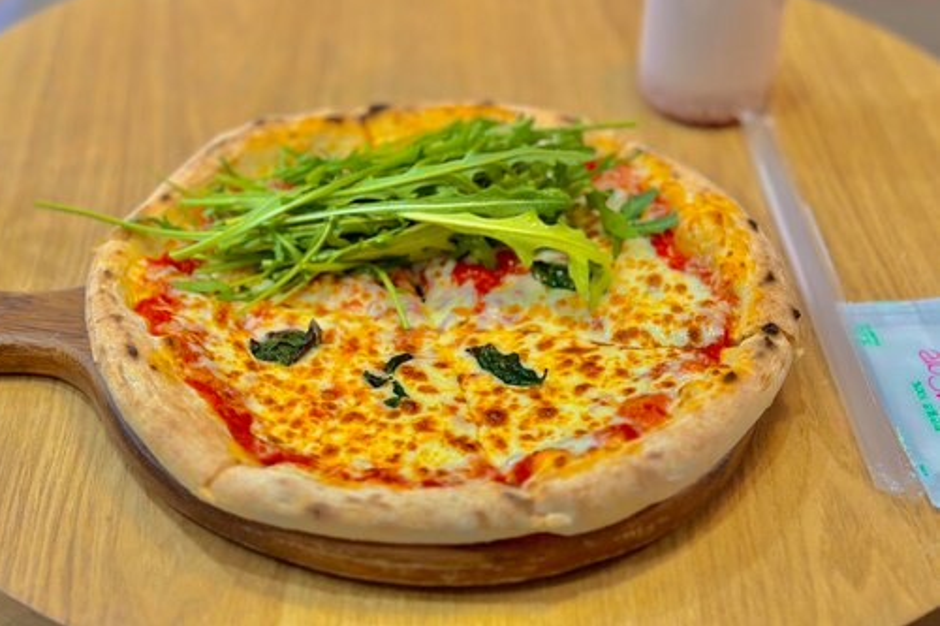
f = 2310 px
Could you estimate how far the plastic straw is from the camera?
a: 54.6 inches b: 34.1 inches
b

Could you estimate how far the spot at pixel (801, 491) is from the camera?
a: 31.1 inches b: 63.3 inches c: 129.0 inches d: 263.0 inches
a

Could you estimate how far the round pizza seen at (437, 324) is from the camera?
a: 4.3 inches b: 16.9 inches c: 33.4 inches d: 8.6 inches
c

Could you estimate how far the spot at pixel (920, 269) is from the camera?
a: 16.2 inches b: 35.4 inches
b

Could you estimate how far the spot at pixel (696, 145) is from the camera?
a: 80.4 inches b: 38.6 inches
b

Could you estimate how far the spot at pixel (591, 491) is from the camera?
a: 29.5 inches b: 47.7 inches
a

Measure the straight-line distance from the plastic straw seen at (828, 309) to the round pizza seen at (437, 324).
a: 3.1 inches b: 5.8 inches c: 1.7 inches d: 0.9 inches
b

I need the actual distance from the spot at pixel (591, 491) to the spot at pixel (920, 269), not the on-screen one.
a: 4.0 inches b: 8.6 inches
b

